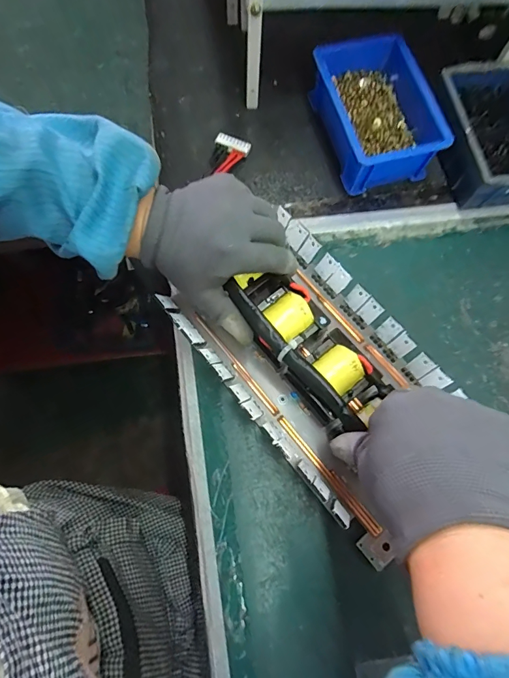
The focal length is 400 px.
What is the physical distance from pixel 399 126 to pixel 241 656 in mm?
508

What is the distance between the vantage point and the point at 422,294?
38.8 centimetres

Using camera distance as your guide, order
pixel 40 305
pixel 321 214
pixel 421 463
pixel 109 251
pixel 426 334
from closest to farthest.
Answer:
pixel 421 463
pixel 109 251
pixel 426 334
pixel 321 214
pixel 40 305

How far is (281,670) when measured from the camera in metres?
0.290

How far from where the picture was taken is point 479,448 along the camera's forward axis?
0.205 meters

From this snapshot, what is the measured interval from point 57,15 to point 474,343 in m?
0.609

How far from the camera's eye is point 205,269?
29.8 centimetres

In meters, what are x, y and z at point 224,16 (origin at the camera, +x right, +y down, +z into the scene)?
(-0.038, -0.403, 0.494)

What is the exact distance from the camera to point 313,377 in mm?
296

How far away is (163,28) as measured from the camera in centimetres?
48.3

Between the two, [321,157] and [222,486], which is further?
[321,157]

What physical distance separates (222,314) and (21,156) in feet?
0.557

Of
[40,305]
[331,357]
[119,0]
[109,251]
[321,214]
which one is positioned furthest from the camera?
[40,305]

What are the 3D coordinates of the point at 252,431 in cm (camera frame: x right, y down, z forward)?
(-0.2, 8.0, 34.1)

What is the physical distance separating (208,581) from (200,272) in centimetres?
23.9

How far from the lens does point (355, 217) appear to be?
411mm

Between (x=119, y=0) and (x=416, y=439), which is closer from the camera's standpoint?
(x=416, y=439)

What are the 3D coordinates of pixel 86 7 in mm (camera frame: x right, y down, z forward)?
(-207, -408, 487)

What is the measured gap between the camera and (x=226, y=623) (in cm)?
29.2

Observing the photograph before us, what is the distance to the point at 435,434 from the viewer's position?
8.38 inches

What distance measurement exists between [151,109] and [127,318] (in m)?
0.491

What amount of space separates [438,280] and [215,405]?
0.251m

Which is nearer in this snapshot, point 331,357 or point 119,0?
point 331,357
